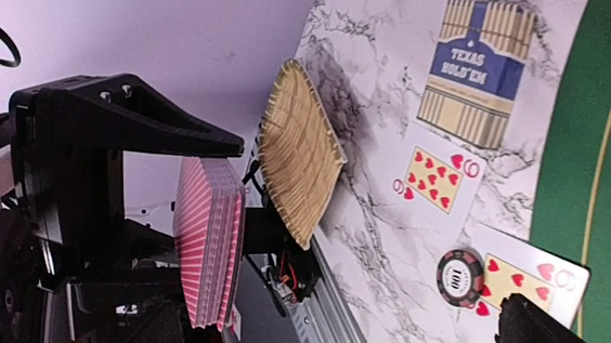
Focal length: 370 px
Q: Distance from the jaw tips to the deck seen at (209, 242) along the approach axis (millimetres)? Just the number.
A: 30
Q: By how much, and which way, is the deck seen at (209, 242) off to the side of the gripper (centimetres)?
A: left 4.5
